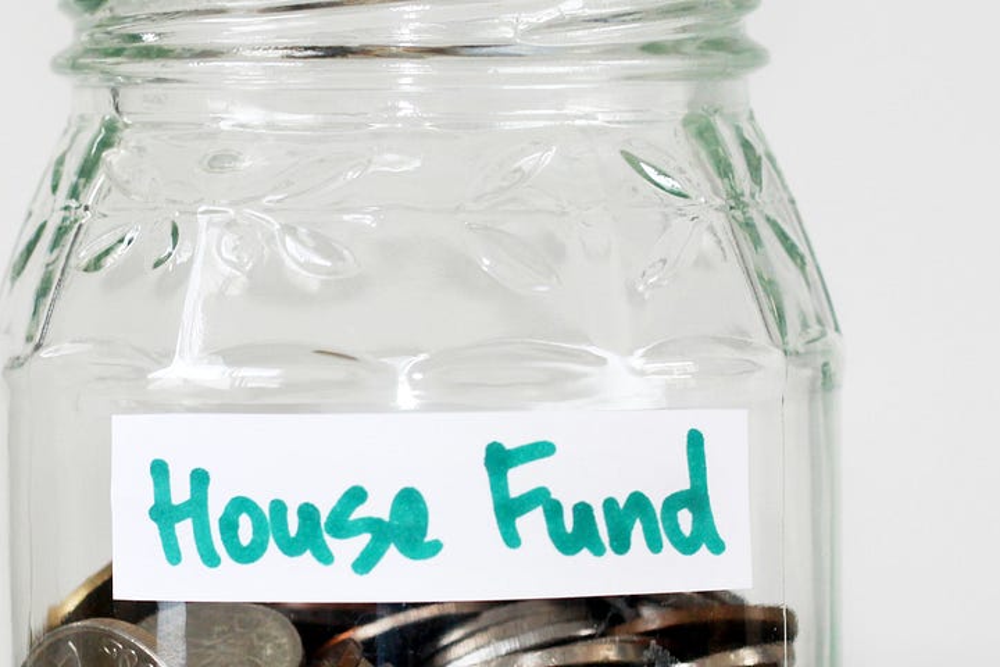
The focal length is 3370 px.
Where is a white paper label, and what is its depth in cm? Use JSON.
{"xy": [431, 503], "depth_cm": 32.9}
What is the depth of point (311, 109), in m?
0.342
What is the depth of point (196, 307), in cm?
33.9
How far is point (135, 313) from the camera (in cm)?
34.4
